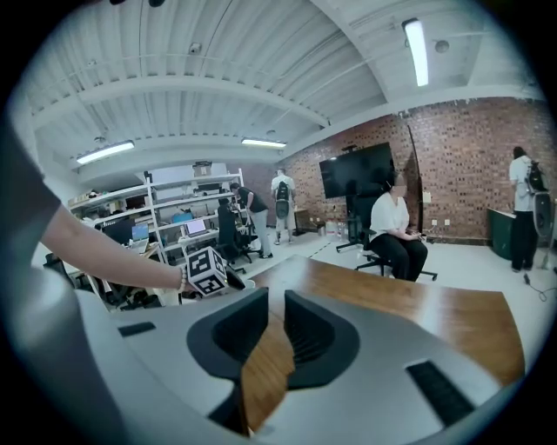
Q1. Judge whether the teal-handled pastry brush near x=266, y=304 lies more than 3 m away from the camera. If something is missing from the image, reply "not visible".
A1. not visible

Q2. Is the spot at pixel x=349, y=268 further back in the scene than the spot at pixel x=172, y=159?
A2. No.

Q3. Distance of the spot at pixel x=231, y=110 relative to the spot at pixel x=200, y=223? In metres, please. Just the number.
A3. 2.21

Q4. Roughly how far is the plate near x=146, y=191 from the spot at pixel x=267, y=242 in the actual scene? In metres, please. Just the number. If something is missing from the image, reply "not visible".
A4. not visible

